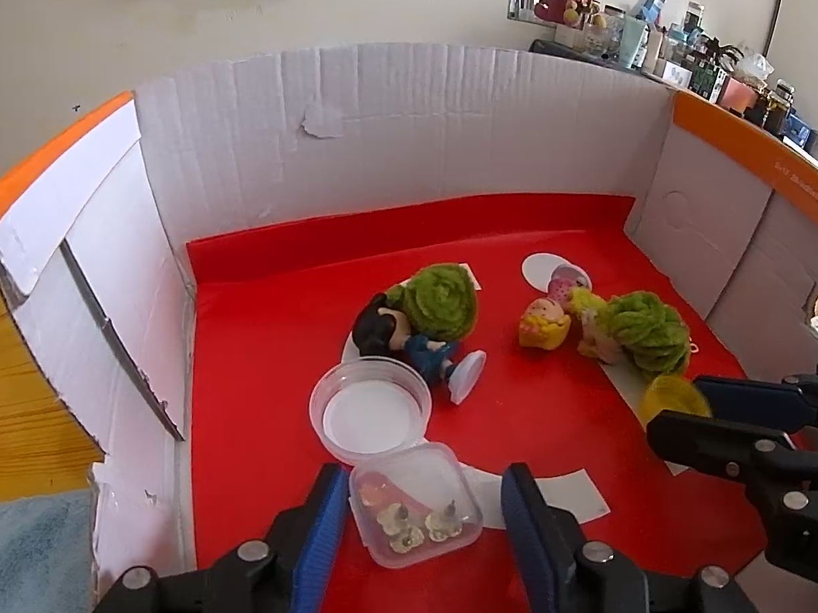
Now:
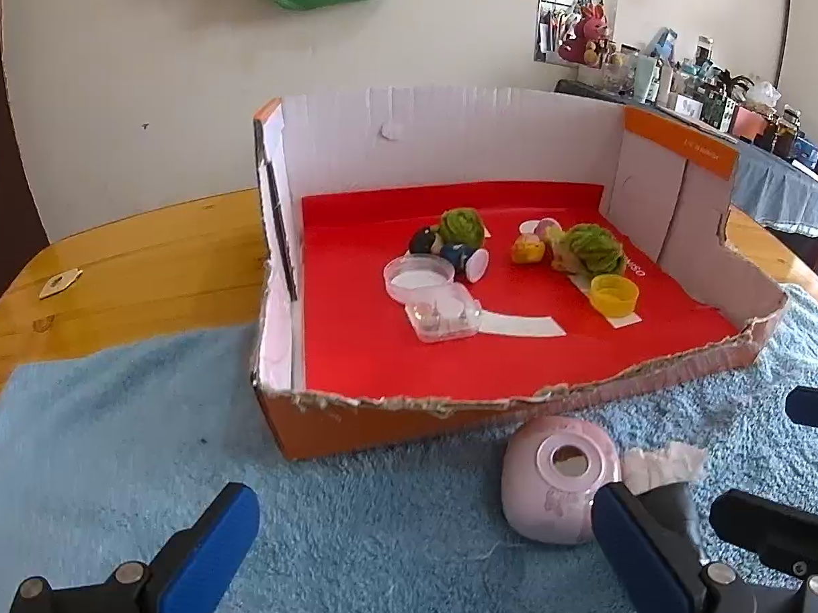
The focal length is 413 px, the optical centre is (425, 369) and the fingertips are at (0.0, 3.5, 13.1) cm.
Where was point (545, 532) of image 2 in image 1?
out of view
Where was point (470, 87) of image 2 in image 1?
[451, 45]
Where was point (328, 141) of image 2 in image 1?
[217, 148]
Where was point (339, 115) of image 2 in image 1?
[232, 103]
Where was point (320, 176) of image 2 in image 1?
[209, 206]
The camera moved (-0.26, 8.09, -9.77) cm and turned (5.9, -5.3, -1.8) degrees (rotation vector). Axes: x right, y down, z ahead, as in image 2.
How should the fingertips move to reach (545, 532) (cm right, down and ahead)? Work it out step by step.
Same point in image 1: out of view, so can't triangulate
Depth ≈ 12.9 cm
Right of the camera ≈ 4.1 cm
Down from the camera ≈ 5.5 cm
From the fingertips = (right, down, depth) - fingertips = (4.1, 5.5, 12.9) - (0.0, 3.5, 13.1) = (4.1, 2.0, -0.2) cm
Between the fingers? no
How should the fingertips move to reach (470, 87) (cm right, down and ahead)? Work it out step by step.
Same point in image 1: (451, 45)
Lens distortion: too large to triangulate
Depth ≈ 24.7 cm
Right of the camera ≈ 3.3 cm
Down from the camera ≈ -20.5 cm
From the fingertips = (right, down, depth) - fingertips = (3.3, -20.5, 24.7) - (0.0, 3.5, 13.1) = (3.3, -24.0, 11.6) cm
Between the fingers? no
